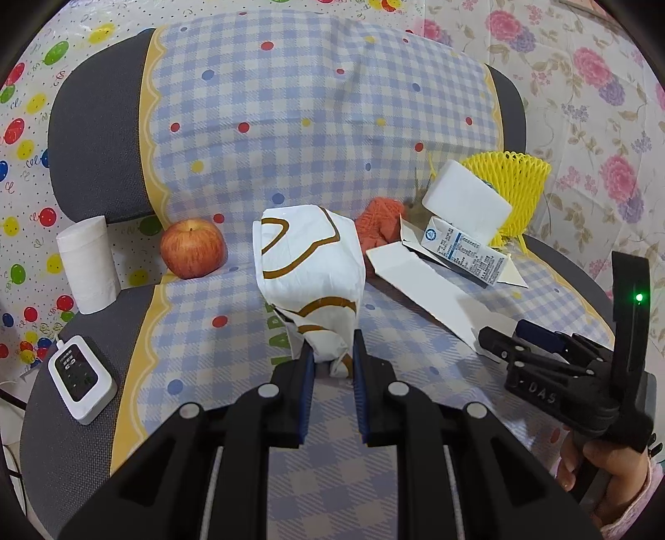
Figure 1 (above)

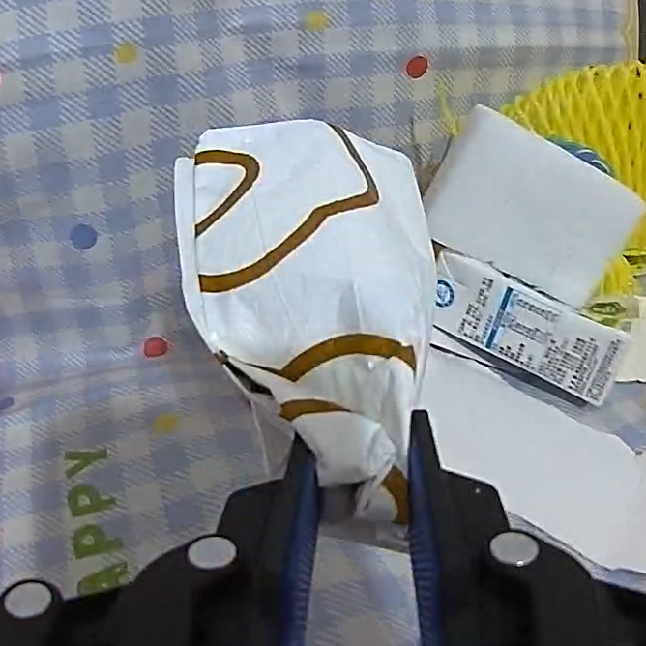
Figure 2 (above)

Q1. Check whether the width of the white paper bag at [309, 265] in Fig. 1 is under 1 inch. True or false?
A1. false

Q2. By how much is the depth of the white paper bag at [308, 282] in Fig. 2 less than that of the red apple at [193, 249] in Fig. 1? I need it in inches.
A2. 5.0 inches

